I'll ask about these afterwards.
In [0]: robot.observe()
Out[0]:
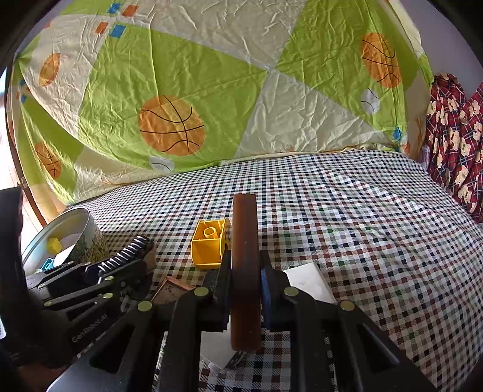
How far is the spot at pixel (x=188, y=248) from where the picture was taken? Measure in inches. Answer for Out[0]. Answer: 9.1 inches
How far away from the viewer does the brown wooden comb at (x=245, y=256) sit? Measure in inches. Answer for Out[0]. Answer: 4.1 inches
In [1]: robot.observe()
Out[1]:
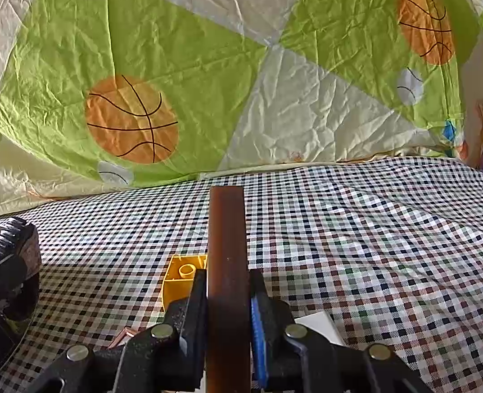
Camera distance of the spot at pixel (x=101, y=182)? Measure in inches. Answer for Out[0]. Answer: 17.7 inches
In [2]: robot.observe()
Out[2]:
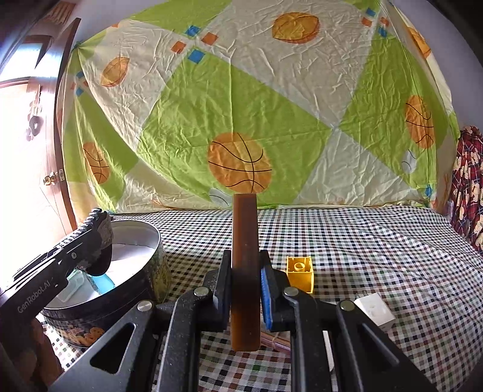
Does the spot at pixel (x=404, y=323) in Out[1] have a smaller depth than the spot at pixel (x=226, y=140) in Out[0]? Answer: Yes
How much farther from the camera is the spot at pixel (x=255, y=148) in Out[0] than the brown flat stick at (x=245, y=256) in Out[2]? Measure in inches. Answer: 12.3 inches
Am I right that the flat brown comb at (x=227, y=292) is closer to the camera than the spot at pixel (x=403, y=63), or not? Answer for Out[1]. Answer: Yes
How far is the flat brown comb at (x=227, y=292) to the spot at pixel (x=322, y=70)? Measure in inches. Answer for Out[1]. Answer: 15.8 inches
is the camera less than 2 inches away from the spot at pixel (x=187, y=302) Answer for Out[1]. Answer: No
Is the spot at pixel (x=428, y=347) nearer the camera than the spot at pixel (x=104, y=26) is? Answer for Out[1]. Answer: Yes
